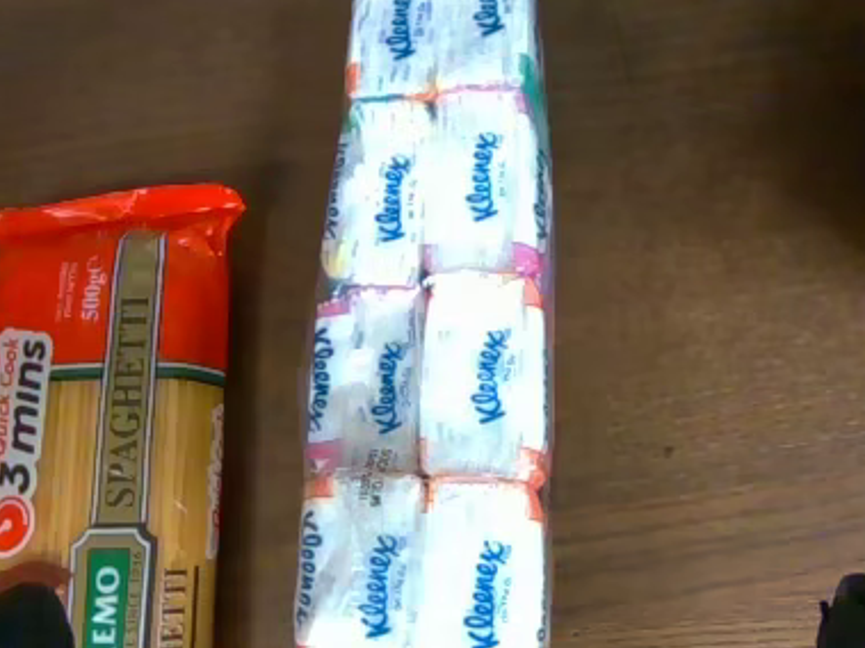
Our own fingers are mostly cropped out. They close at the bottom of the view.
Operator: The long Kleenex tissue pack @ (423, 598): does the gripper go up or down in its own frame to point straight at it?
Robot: The gripper should go down.
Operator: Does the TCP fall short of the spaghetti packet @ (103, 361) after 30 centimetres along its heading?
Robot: No.
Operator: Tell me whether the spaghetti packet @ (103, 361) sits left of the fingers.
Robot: Yes.
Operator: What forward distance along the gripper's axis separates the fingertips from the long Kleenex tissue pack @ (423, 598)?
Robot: About 60 millimetres, forward only.
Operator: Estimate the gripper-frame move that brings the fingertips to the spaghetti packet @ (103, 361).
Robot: It's 116 millimetres to the left, 33 millimetres down and 144 millimetres forward.
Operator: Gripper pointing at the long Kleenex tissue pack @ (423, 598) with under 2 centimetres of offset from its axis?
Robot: No.
